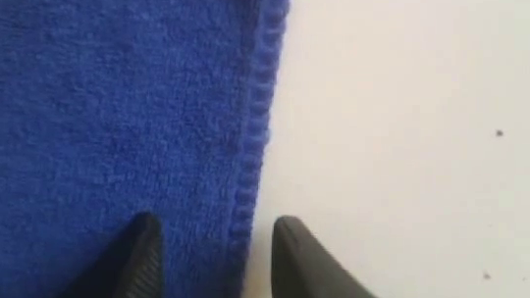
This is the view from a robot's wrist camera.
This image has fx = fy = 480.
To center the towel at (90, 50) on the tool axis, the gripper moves 1.3 inches left and 1.8 inches up.
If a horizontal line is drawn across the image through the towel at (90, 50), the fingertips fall below it.
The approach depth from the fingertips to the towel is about 1.2 inches.
